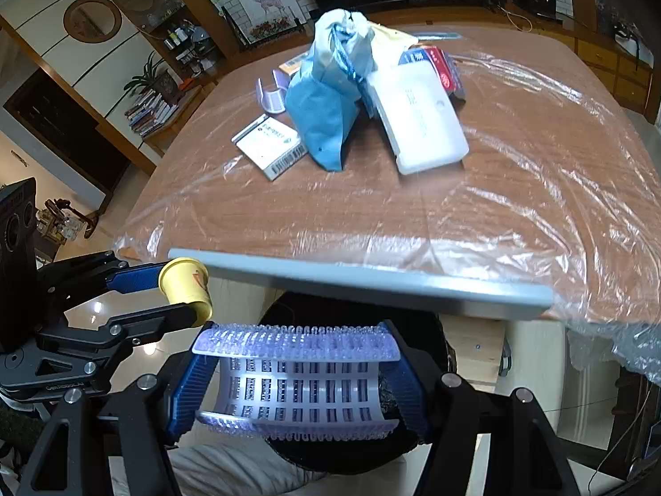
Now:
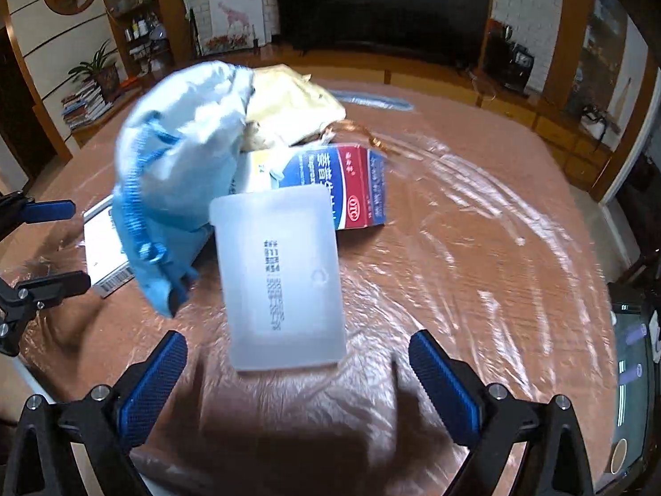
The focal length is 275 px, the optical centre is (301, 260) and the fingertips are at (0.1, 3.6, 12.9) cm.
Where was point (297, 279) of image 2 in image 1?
[429, 107]
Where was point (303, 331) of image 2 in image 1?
[441, 135]
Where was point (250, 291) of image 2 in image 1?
[404, 117]
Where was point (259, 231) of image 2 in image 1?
[400, 85]
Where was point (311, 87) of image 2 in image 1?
[386, 28]
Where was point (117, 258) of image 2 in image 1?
[282, 147]
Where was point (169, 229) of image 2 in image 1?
[343, 98]
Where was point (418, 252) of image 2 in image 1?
[493, 112]
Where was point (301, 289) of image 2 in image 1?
[432, 113]
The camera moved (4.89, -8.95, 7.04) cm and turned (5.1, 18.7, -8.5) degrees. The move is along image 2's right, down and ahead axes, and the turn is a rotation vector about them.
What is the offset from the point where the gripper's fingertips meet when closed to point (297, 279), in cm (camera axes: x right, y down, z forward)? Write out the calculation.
In image 1: (429, 107)
Lens distortion: too large to triangulate
Depth ≈ 11.6 cm
Right of the camera = (x − centre x) × depth ÷ focal length = (297 − 301) × 11.6 ÷ 275 = -0.2 cm
Down from the camera = (y − centre y) × depth ÷ focal length = (279 − 260) × 11.6 ÷ 275 = 0.8 cm
From the fingertips = (right, down, depth) − fingertips = (-0.2, 0.8, 11.6) − (0.1, 3.6, 12.9) = (-0.3, -2.8, -1.3) cm
Would the fingertips close on that exact spot? no
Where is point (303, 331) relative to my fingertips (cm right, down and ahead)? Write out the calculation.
In image 1: (441, 135)
Lens distortion: too large to triangulate
Depth ≈ 11.7 cm
Right of the camera = (x − centre x) × depth ÷ focal length = (303 − 301) × 11.7 ÷ 275 = 0.1 cm
Down from the camera = (y − centre y) × depth ÷ focal length = (331 − 260) × 11.7 ÷ 275 = 3.0 cm
From the fingertips = (right, down, depth) − fingertips = (0.1, 3.0, 11.7) − (0.1, 3.6, 12.9) = (0.0, -0.6, -1.2) cm
Would the fingertips close on that exact spot? yes
